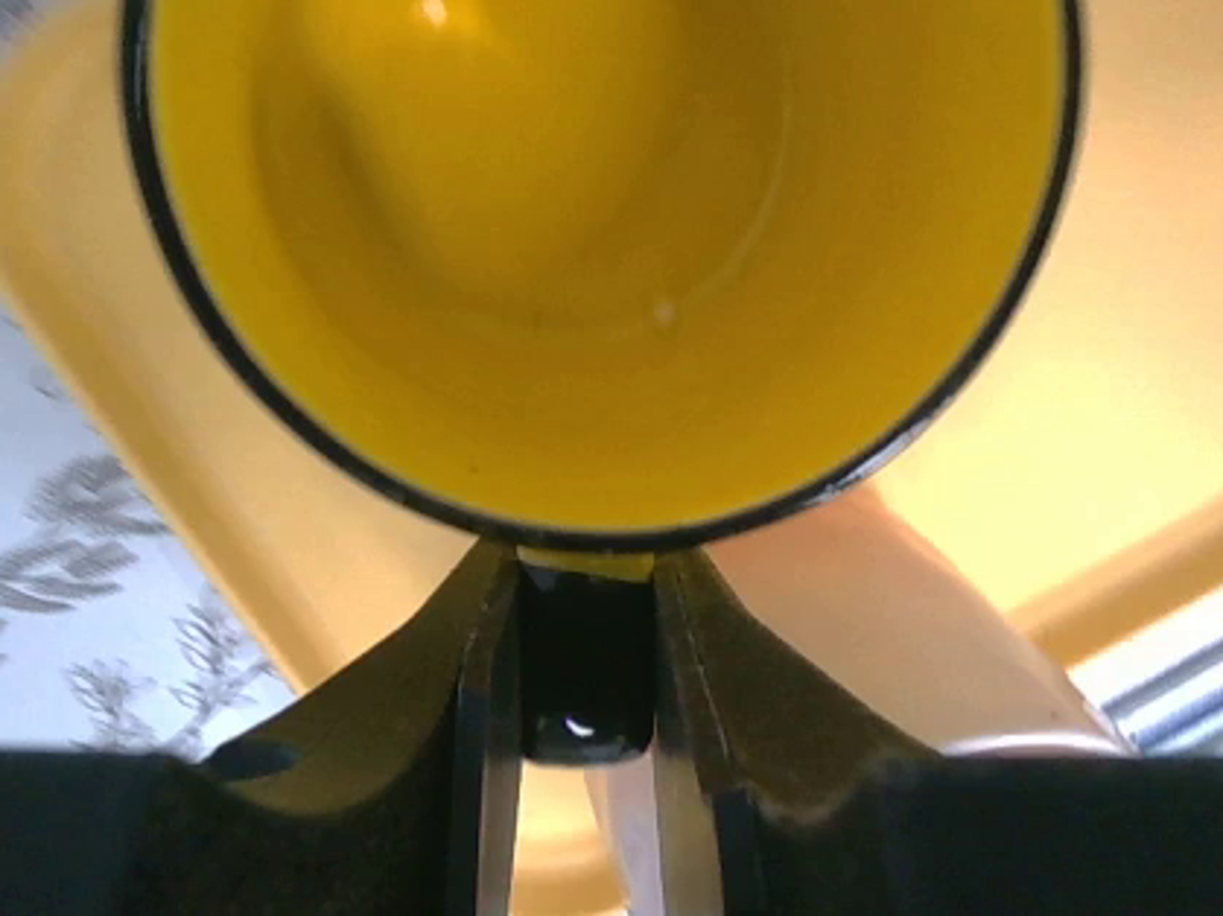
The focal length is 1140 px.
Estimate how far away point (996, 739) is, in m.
0.166
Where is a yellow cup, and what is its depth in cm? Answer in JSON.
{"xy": [602, 48], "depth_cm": 16.4}
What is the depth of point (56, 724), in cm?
22.1
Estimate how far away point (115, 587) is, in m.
0.212
